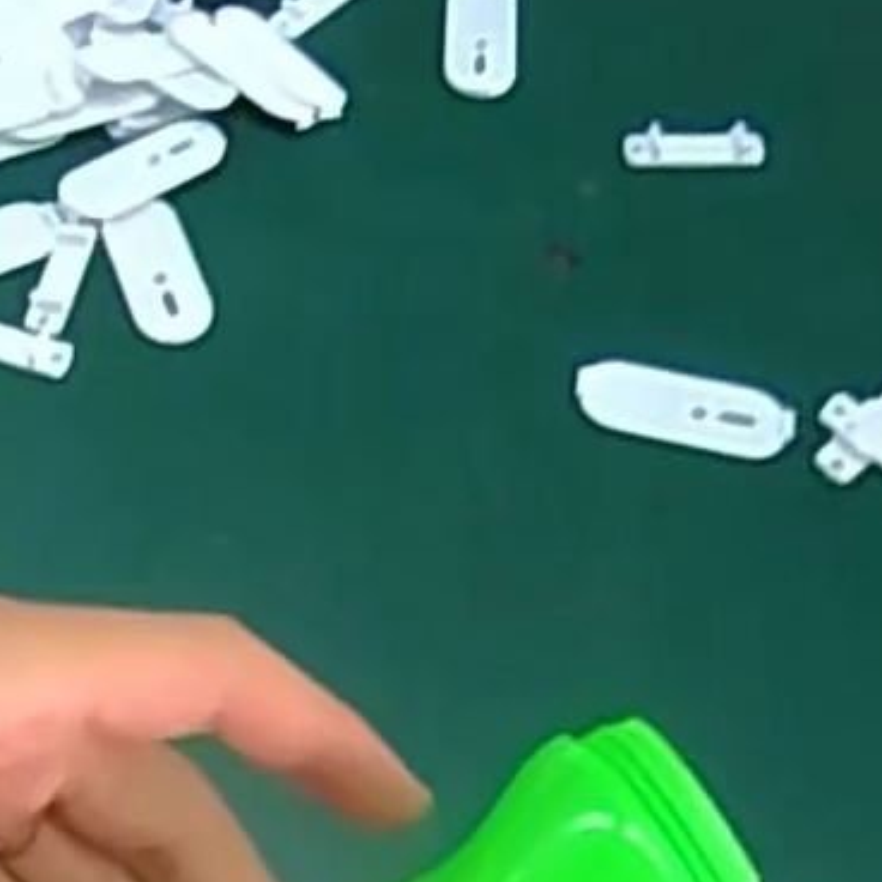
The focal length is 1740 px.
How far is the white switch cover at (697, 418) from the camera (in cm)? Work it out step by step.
Edges: (574, 390), (796, 433)
Real size ≈ 5.5 cm
Apparent size = sqrt((796 - 574)^2 + (433 - 390)^2) = 226 px
Distance from the camera = focal length * real size / apparent size = 1740 * 5.5 / 226 = 42.3 cm
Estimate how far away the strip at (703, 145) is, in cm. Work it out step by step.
Edges: (621, 144), (767, 144)
Real size ≈ 4.0 cm
Apparent size = 767 - 621 = 146 px
Distance from the camera = focal length * real size / apparent size = 1740 * 4.0 / 146 = 47.7 cm
